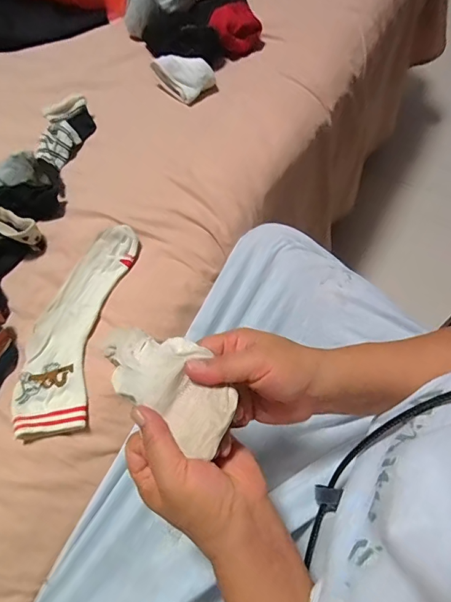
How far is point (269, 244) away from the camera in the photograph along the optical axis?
514 mm

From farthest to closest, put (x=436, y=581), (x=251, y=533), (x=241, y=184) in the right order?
1. (x=241, y=184)
2. (x=251, y=533)
3. (x=436, y=581)

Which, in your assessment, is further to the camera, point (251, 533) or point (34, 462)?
point (34, 462)

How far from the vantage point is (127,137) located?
0.606 meters

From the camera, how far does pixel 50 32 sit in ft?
2.408

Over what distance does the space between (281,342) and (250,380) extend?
0.040 m

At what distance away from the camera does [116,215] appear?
541 mm

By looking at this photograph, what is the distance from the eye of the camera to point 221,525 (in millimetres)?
257

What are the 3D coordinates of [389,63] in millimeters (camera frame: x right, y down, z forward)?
(425, -612, 1042)

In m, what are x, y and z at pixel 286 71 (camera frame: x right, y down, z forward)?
(0.094, -0.354, 0.621)

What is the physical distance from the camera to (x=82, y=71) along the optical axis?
68.8 cm

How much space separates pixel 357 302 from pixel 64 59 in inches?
25.43

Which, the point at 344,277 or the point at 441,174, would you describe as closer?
the point at 344,277

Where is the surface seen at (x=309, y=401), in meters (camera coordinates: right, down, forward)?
(0.064, 0.076, 0.308)

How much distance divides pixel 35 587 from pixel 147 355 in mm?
285

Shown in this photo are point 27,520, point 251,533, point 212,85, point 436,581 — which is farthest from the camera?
point 212,85

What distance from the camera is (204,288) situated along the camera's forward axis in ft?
1.705

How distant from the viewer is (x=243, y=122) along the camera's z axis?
589 millimetres

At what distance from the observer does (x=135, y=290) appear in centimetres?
50.0

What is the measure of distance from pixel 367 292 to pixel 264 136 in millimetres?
272

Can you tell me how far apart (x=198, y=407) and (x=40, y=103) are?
0.609 m

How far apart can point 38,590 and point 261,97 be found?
0.676 metres

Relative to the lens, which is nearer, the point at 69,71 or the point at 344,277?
the point at 344,277
